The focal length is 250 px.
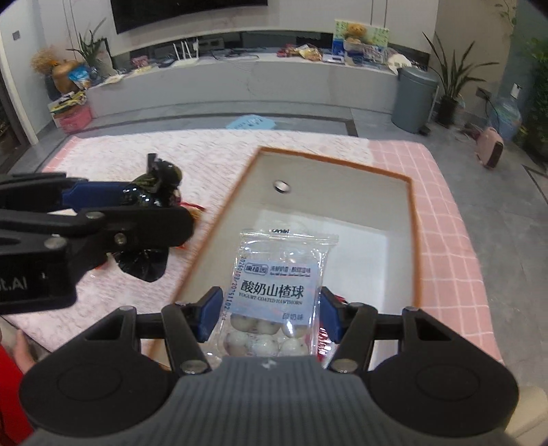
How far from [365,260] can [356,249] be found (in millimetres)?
23

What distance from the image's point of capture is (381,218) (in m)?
0.36

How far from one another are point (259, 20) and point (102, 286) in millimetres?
1845

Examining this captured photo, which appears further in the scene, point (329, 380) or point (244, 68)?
point (244, 68)

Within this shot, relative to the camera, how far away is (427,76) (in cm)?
109.7

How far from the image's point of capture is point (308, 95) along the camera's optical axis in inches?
60.22

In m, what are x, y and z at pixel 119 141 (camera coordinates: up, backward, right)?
(0.255, -0.611, -0.425)

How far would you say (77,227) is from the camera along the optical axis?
2.71 inches

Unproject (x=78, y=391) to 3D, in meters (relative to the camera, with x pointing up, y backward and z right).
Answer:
(-0.035, -0.037, -0.042)

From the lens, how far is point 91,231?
73 millimetres

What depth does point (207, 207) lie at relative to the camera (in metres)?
0.43

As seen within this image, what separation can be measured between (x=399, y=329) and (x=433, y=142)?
5.543 feet

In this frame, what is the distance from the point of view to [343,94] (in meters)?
1.48

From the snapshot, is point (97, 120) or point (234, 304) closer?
point (234, 304)

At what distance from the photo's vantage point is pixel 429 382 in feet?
0.14

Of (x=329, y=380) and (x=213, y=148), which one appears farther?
(x=213, y=148)

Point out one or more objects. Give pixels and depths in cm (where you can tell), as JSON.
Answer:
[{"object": "wood-rimmed tray", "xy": [409, 220], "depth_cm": 27.7}, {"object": "pink-clothed table", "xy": [445, 206], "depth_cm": 42.1}, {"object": "clear hawthorn-ball packet", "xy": [274, 292]}]

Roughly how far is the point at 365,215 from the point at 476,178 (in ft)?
4.35
